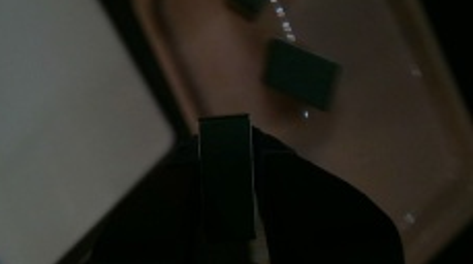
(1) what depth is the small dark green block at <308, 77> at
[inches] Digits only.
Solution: 6.7
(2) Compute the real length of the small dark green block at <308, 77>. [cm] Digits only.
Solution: 3.6
